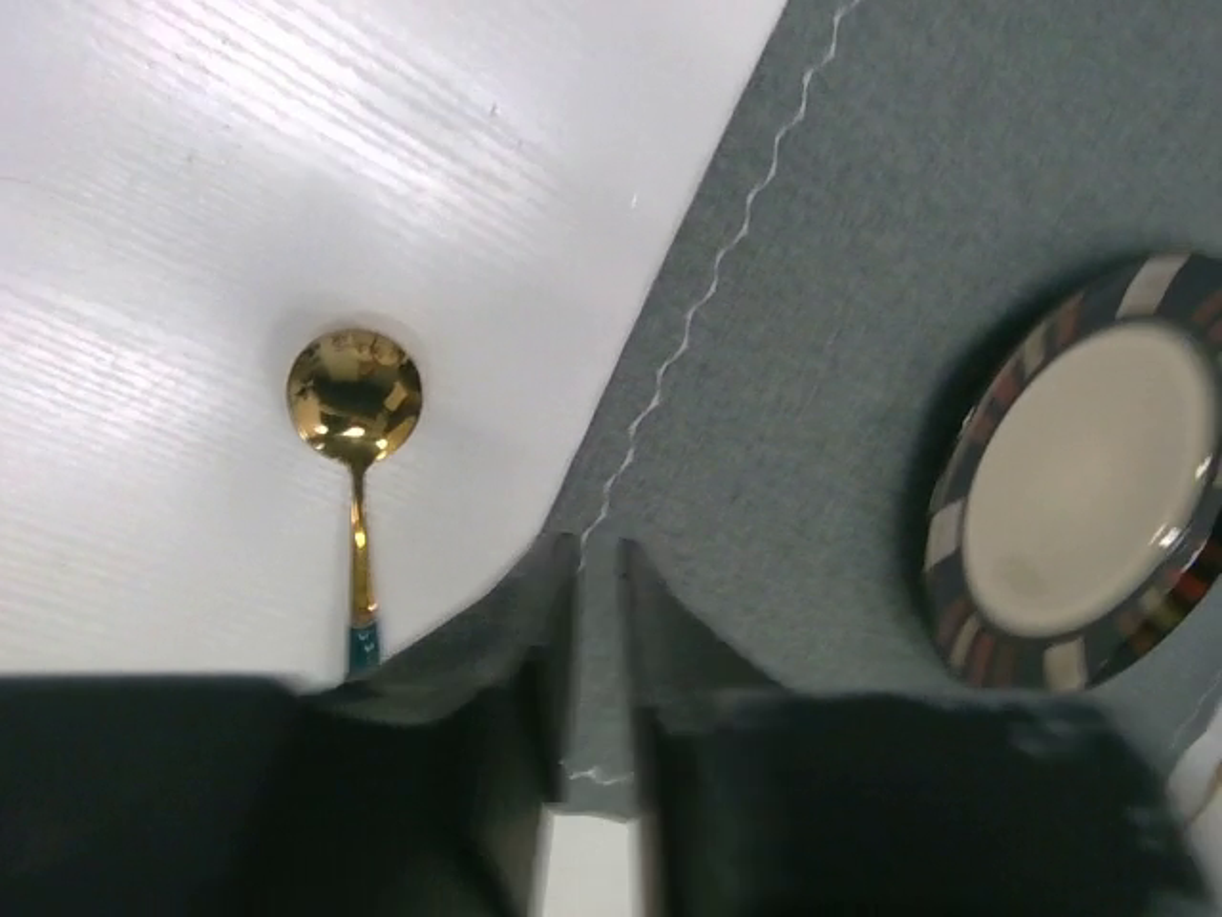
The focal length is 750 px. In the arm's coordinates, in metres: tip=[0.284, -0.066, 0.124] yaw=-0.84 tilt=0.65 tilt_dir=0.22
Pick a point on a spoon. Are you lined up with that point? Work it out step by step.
Spoon: at (354, 383)
Spot straight below the gripper: (490, 405)
Offset right in the picture ≈ -0.042 m
Offset up in the picture ≈ 0.013 m
Picture right, in the arm's axes = (cos(yaw), sin(yaw)) = (cos(-0.84), sin(-0.84)) = (0.667, -0.745)
Picture up, in the arm's axes = (-sin(yaw), cos(yaw)) = (0.745, 0.667)
Move = offset right × picture right + offset up × picture up = -0.042 × (0.667, -0.745) + 0.013 × (0.745, 0.667) = (-0.018, 0.040) m
Target = tip + move = (0.284, -0.066) + (-0.018, 0.040) = (0.266, -0.026) m
Distance to move = √((-0.018)² + 0.040²) = 0.044 m
Lined up (within 0.02 m)? 0.044 ≥ 0.02, so no
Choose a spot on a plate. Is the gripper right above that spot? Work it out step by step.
Plate: at (1075, 535)
Spot straight below the gripper: (490, 405)
Offset right in the picture ≈ 0.287 m
Offset up in the picture ≈ -0.090 m
Picture right, in the arm's axes = (cos(yaw), sin(yaw)) = (cos(-0.84), sin(-0.84)) = (0.667, -0.745)
Picture up, in the arm's axes = (-sin(yaw), cos(yaw)) = (0.745, 0.667)
Move = offset right × picture right + offset up × picture up = 0.287 × (0.667, -0.745) + (-0.090) × (0.745, 0.667) = (0.124, -0.274) m
Target = tip + move = (0.284, -0.066) + (0.124, -0.274) = (0.408, -0.340) m
Distance to move = √(0.124² + (-0.274)²) = 0.301 m
Lined up (within 0.02 m)? 0.301 ≥ 0.02, so no
